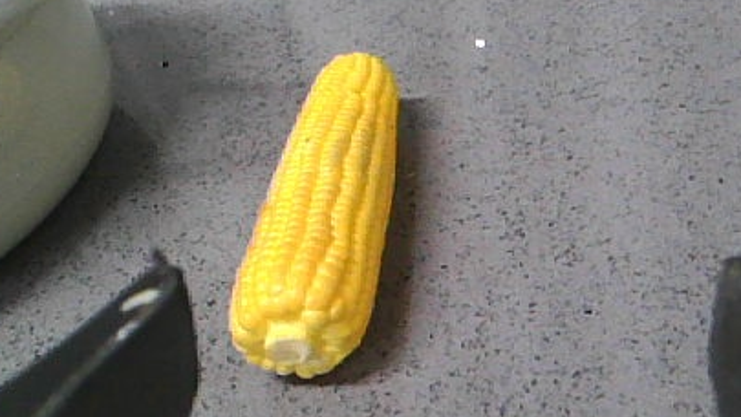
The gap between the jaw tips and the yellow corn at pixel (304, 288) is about 18.9 cm.
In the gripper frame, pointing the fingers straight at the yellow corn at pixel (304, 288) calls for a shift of 4.6 cm to the left and 9.7 cm down.
